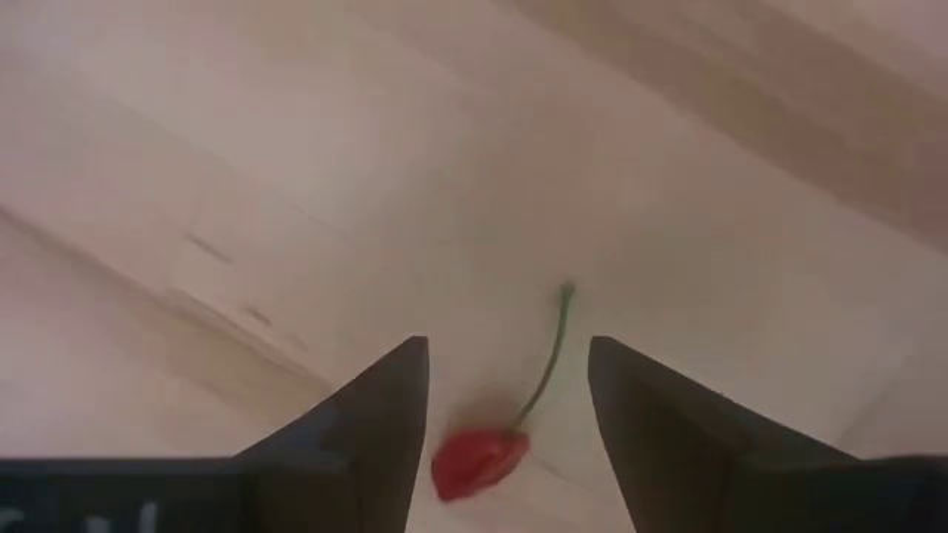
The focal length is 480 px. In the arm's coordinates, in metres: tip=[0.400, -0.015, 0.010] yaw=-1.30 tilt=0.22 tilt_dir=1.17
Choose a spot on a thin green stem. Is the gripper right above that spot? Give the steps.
Thin green stem: at (568, 289)
Going straight down, the gripper lands at: (522, 322)
Error right in the picture ≈ 0.012 m
Error up in the picture ≈ 0.009 m
Picture right, in the arm's axes = (cos(yaw), sin(yaw)) = (cos(-1.30), sin(-1.30)) = (0.267, -0.964)
Picture up, in the arm's axes = (-sin(yaw), cos(yaw)) = (0.964, 0.267)
Move = error right * picture right + error up * picture up = 0.012 * (0.267, -0.964) + 0.009 * (0.964, 0.267) = (0.012, -0.009) m
New position = tip + move = (0.400, -0.015) + (0.012, -0.009) = (0.412, -0.024) m
Length of the move = sqrt(0.012^2 + (-0.009)^2) = 0.015 m
Lined up (within 0.02 m)? 0.015 < 0.02, so yes
